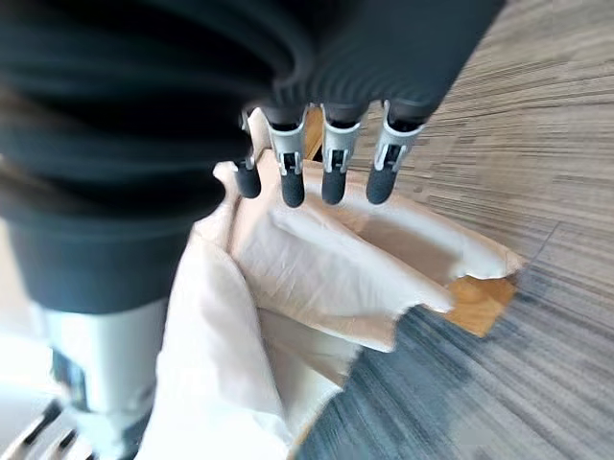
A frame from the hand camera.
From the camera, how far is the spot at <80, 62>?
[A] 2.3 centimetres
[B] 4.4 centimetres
[B]
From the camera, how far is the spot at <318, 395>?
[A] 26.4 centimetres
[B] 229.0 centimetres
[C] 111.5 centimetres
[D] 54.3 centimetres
[D]
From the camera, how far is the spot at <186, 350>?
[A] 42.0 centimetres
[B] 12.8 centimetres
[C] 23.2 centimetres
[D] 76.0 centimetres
[A]
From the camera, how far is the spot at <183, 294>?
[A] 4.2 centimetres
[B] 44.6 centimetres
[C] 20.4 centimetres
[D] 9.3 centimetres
[B]
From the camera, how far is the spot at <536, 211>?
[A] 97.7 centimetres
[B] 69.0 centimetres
[B]
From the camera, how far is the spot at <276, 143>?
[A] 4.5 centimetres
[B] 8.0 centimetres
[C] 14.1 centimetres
[C]
